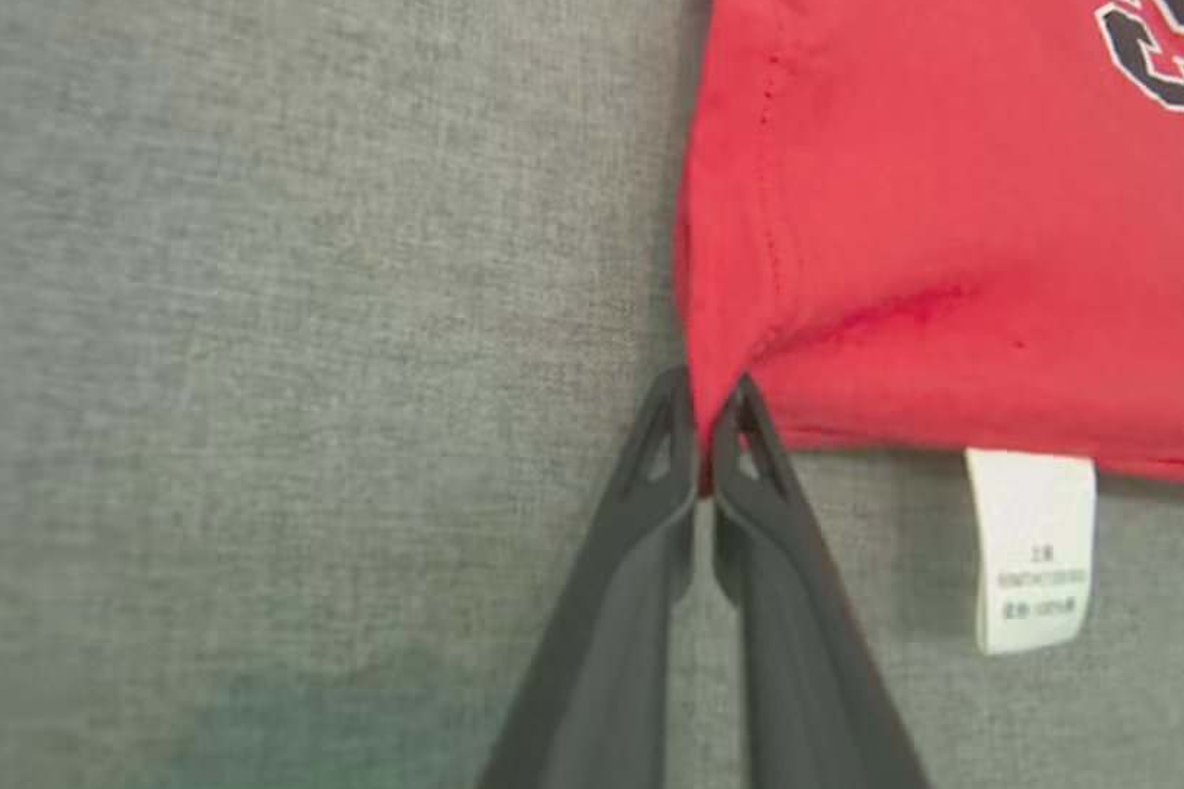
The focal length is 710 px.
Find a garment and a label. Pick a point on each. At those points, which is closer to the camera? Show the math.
Garment: pixel (1078, 232), depth ≈ 16.3 cm
Label: pixel (1033, 489), depth ≈ 12.9 cm
Depths: 12.9 < 16.3
Closer: label
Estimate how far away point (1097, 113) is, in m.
0.192
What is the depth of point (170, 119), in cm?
9.8
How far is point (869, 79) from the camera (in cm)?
15.4
